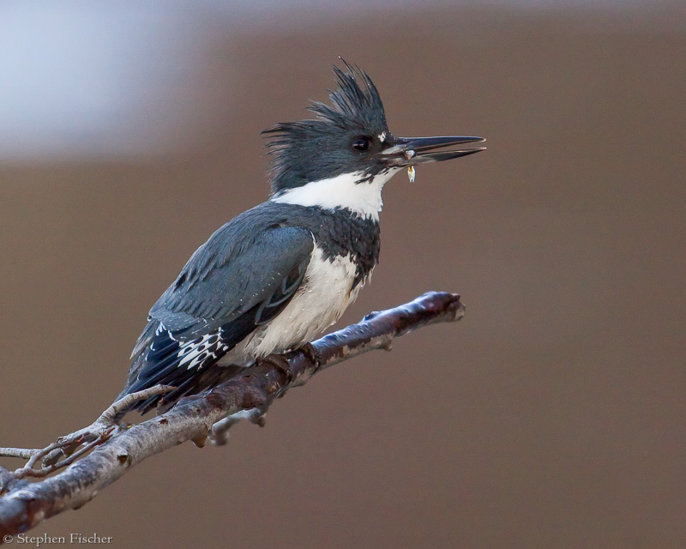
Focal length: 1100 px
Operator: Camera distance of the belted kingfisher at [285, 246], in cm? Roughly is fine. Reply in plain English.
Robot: The camera is 62 centimeters from the belted kingfisher at [285, 246].
